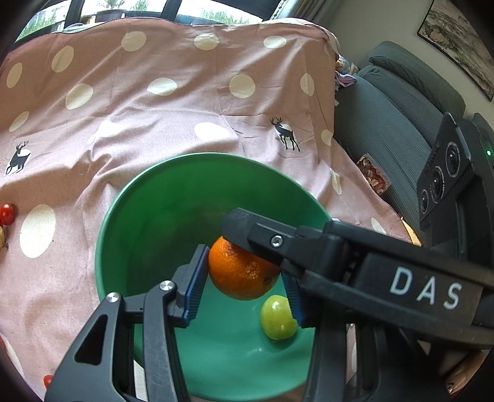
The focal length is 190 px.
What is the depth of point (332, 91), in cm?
47.7
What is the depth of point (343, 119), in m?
0.54
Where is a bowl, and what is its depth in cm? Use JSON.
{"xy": [172, 208], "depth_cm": 18.4}
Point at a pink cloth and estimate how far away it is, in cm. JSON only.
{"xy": [100, 104], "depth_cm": 24.8}
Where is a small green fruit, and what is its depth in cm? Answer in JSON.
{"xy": [278, 324], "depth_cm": 14.1}
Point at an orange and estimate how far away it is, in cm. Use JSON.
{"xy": [239, 274], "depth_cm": 9.6}
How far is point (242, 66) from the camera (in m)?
0.40
